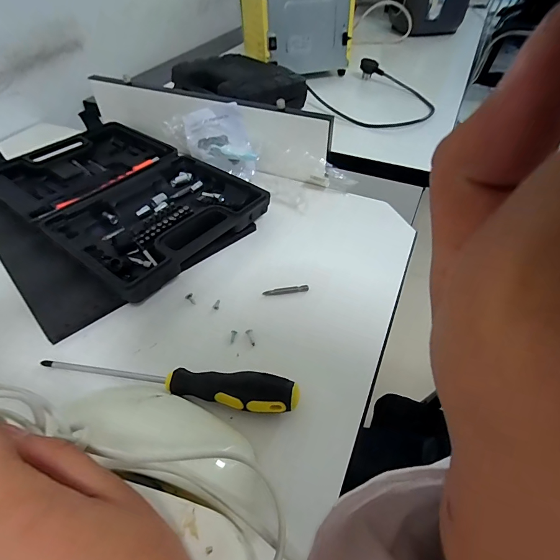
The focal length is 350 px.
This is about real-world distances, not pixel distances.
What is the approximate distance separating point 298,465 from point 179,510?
11.6 centimetres

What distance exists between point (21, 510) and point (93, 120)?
58.5 cm

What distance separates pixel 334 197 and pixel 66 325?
35.4 centimetres

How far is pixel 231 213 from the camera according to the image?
1.329ft

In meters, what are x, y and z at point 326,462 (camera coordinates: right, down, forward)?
(0.036, 0.142, 0.266)

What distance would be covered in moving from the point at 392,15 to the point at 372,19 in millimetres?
84

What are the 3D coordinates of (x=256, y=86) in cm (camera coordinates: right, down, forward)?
(-3.7, -31.2, 57.9)

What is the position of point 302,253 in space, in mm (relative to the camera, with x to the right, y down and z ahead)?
(26, -30, 412)

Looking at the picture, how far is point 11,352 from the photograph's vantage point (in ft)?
1.04

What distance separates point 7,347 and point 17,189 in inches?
8.88

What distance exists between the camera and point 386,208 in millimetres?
472

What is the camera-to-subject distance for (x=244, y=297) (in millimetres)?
366

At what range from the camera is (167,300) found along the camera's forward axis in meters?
0.36

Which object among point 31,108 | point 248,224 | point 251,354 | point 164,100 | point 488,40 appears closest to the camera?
point 251,354

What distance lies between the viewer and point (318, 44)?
0.74 metres

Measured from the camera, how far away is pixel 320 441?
0.28 metres

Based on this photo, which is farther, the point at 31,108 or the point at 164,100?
the point at 31,108

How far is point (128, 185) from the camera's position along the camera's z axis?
449 mm

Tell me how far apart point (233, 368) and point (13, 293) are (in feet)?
0.79

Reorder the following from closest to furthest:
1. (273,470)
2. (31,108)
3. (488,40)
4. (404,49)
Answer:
(273,470) < (31,108) < (404,49) < (488,40)

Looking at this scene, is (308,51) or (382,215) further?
(308,51)

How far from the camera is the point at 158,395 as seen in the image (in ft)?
0.89

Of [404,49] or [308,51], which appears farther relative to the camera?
[404,49]
